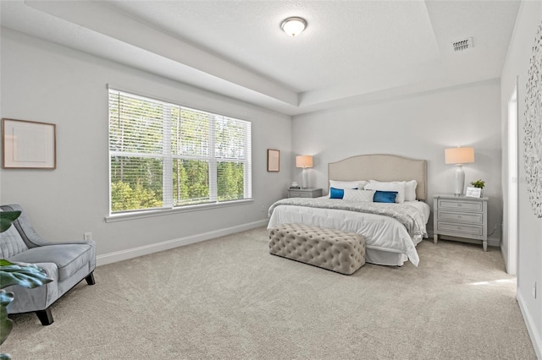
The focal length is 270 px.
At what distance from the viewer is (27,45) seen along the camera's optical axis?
9.27ft

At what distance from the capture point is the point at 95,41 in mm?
2955

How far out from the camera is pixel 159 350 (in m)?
1.75

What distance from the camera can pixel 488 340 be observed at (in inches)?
71.6

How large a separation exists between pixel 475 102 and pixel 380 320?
4.06 m

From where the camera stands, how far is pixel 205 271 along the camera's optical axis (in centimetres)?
312

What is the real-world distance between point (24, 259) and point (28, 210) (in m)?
0.89

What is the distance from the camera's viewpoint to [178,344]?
181 cm

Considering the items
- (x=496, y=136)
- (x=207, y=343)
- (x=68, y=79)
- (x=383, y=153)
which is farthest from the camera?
(x=383, y=153)

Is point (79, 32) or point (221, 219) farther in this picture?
point (221, 219)

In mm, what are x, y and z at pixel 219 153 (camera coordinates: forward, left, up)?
(4953, 942, 491)

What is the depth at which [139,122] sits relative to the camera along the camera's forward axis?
3.79m

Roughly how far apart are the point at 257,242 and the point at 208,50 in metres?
2.98

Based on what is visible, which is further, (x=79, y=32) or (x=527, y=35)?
(x=79, y=32)

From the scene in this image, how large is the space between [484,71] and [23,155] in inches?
231

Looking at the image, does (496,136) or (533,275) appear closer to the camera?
(533,275)

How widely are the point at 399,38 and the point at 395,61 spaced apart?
73 centimetres

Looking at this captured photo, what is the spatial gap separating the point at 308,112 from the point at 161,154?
357cm

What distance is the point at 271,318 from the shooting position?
83.4 inches

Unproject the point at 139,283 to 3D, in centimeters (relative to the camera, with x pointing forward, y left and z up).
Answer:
(279, 136, -107)

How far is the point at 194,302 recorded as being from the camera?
2.38 meters

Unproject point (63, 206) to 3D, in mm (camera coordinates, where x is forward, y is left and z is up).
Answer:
(3066, 2367, -304)

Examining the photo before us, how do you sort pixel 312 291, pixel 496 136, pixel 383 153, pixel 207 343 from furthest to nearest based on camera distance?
pixel 383 153
pixel 496 136
pixel 312 291
pixel 207 343
